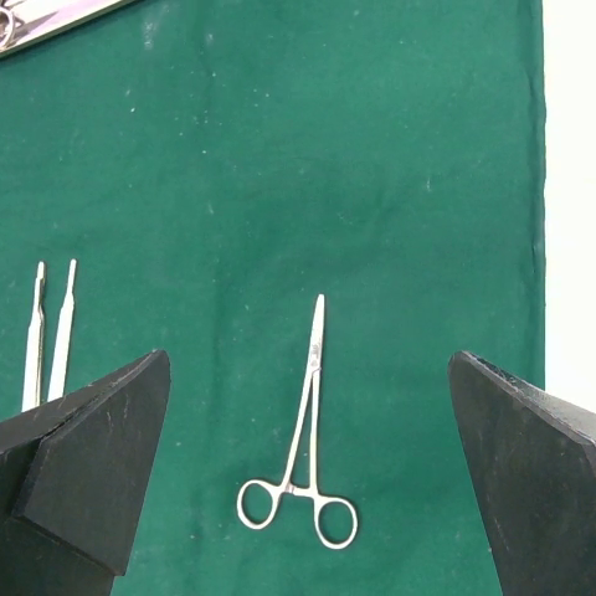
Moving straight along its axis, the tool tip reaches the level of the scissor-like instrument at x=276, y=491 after 1.6 cm.
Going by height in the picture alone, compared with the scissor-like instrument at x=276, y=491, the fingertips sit higher.
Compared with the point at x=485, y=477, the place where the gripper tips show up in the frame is higher.
